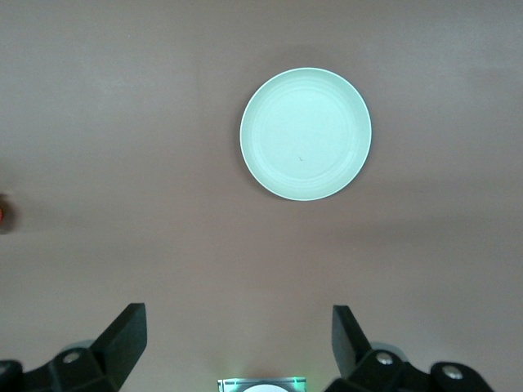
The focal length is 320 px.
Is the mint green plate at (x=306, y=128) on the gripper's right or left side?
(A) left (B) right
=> (B) right
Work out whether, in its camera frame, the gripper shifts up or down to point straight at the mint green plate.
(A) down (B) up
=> (B) up
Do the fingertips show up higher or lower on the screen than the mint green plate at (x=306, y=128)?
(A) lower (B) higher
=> (A) lower
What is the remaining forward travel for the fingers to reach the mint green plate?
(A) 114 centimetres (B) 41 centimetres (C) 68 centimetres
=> (B) 41 centimetres
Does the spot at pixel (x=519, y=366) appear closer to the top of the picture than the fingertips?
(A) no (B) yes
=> (A) no
